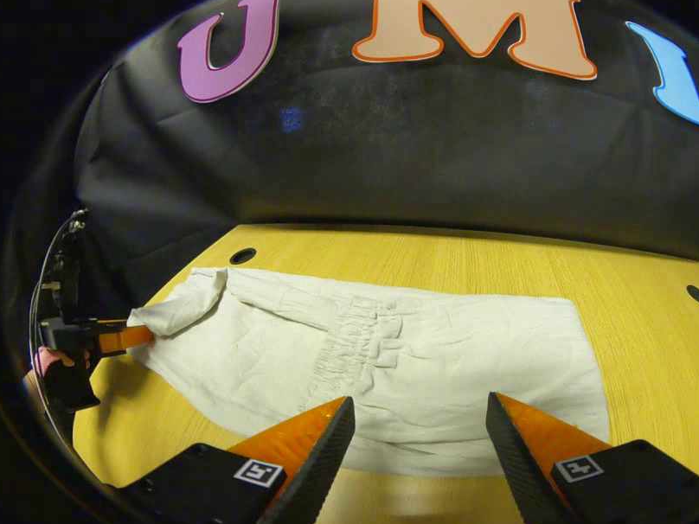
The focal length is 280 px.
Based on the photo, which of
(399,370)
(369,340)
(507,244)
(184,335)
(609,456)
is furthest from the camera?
(507,244)

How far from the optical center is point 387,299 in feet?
1.08

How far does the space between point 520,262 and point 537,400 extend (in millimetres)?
258

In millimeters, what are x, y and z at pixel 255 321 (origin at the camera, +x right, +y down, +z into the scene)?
(-125, 82, 338)

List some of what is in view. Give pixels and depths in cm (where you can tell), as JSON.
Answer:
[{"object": "wooden table", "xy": [660, 374]}, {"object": "white trousers", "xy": [383, 357], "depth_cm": 25.7}]

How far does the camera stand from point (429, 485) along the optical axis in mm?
135

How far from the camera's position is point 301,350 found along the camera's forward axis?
0.28m

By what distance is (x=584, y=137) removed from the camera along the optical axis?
248 millimetres

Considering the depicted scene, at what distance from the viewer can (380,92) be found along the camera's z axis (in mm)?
316

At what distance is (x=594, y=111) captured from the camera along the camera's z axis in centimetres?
21.4

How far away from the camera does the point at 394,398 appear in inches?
8.40

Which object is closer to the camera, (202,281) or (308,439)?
(308,439)

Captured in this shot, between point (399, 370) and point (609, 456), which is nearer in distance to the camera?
point (609, 456)

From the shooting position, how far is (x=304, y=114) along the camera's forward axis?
0.36 meters

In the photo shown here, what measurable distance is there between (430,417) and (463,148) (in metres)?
0.37

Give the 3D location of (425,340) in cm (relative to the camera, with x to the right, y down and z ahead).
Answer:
(7.5, 9.1, 26.5)

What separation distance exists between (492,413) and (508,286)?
0.824ft

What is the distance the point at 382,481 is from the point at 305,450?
121 millimetres
